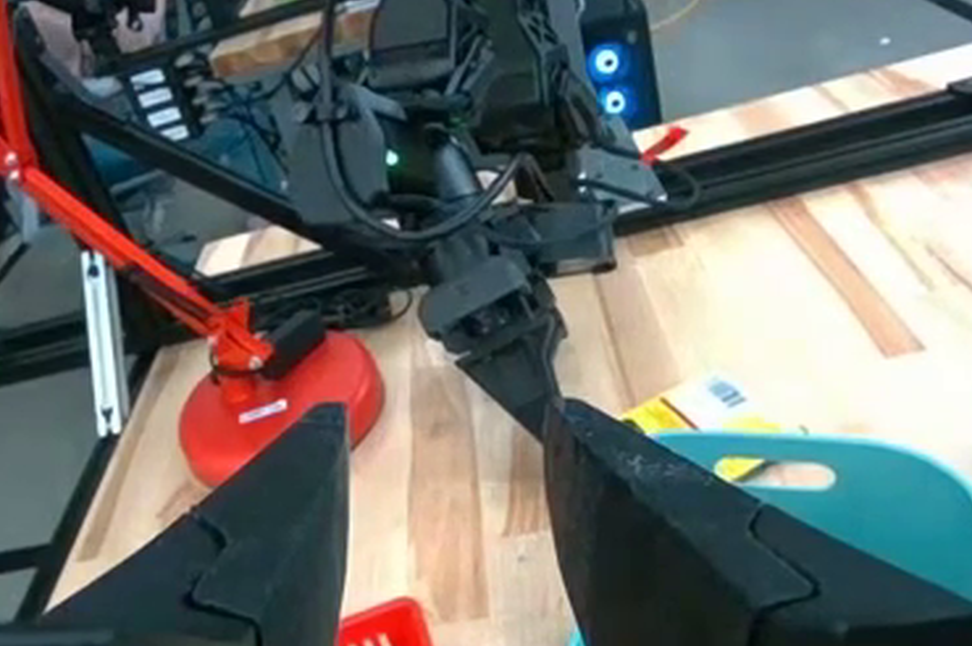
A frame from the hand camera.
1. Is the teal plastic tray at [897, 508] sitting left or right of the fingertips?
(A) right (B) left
A
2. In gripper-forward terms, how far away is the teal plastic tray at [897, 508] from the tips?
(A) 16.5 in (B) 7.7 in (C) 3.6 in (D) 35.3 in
B
